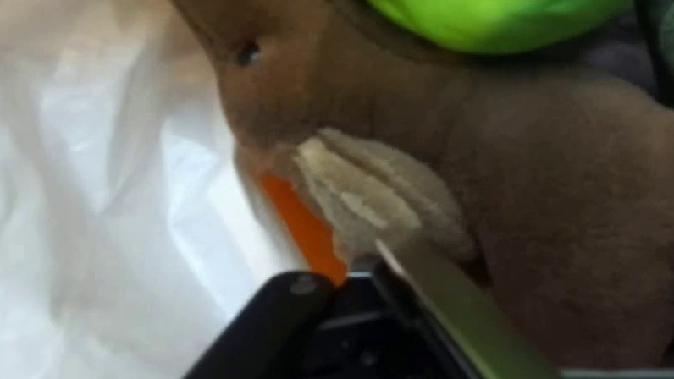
From the camera's point of view, is the spot at pixel 615,151 more than 0.043 metres away?
Options: Yes | No
Yes
Give me the range from the camera to the brown plush located at 544,161.
Options: 0.42 metres | 0.11 metres | 0.22 metres | 0.82 metres
0.11 metres
How much distance separates the camera from the spot at pixel 354,310?
Options: 0.11 metres | 0.05 metres
0.11 metres
Looking at this photo, is the spot at pixel 298,49 or the spot at pixel 622,169 farther from where the picture was taken?
Options: the spot at pixel 622,169 | the spot at pixel 298,49
the spot at pixel 298,49
Depth to the spot at pixel 301,332, please.
Options: 0.11 metres | 0.16 metres
0.11 metres
Okay, the spot at pixel 186,143 versus the spot at pixel 527,171: which one's closer to the camera?
Options: the spot at pixel 527,171 | the spot at pixel 186,143
the spot at pixel 527,171
